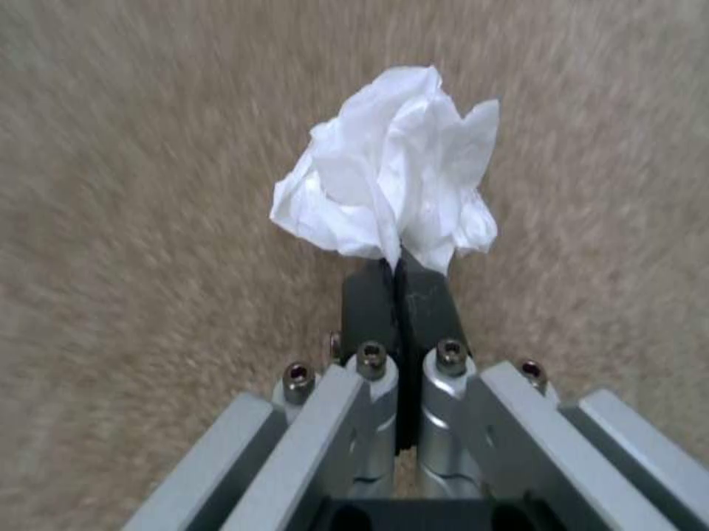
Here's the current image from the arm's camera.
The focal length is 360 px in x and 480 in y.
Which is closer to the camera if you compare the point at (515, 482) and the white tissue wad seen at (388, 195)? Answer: the point at (515, 482)
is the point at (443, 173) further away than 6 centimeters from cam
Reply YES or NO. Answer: YES
